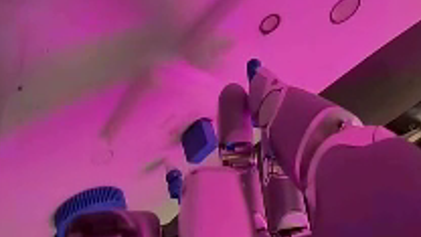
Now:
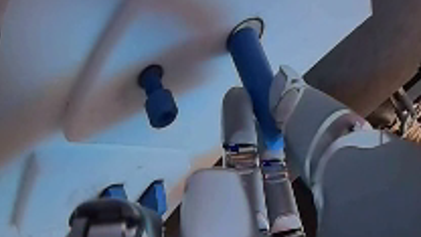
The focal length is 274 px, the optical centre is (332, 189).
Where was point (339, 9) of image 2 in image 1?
[411, 1]
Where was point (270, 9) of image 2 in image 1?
out of view
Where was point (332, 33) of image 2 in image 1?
[402, 22]
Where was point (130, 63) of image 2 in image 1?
[259, 7]
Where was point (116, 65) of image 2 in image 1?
[248, 5]
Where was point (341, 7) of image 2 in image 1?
[413, 0]
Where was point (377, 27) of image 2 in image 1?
out of view
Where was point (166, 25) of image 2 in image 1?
out of view
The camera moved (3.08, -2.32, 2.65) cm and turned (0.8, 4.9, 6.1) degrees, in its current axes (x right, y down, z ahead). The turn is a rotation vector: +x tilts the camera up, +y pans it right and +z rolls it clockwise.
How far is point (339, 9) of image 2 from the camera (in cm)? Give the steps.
Same point in image 1: (411, 1)
Lens distortion: too large to triangulate
Depth by eye: about 18.6 cm
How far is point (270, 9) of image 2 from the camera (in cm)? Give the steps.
Same point in image 1: out of view, so can't triangulate
Depth by eye: about 13.3 cm
